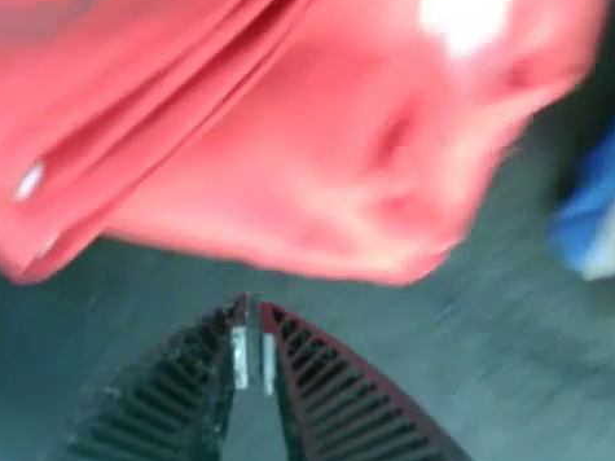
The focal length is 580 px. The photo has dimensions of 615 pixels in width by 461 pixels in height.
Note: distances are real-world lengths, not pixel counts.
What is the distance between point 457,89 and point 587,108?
3.7cm

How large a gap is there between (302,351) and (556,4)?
11.1cm

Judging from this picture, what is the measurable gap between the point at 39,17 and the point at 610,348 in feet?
0.646

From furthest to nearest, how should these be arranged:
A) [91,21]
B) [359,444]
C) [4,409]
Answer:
[4,409], [91,21], [359,444]

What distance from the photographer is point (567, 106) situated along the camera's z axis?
16.2 centimetres

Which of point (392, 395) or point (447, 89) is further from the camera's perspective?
point (447, 89)

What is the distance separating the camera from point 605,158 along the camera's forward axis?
161 mm

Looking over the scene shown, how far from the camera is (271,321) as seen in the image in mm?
123

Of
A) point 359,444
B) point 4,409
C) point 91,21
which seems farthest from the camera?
point 4,409

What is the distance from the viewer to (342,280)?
0.609ft

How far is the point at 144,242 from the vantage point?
0.181 meters

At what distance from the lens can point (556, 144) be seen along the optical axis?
0.544 feet

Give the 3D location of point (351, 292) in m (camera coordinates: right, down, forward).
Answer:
(0.014, 0.020, 0.187)

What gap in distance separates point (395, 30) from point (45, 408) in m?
0.175

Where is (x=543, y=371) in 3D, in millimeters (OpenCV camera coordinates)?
(79, 47, 198)

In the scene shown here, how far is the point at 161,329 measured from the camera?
194 mm

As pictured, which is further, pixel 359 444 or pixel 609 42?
pixel 609 42

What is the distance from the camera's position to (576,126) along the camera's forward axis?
0.537 ft

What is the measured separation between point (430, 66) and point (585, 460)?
15.6cm

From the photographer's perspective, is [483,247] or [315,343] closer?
[315,343]

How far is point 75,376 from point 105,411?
12.3 centimetres

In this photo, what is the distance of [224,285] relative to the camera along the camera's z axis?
0.611ft

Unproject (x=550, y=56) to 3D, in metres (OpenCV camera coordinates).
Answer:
(0.064, -0.046, 0.156)
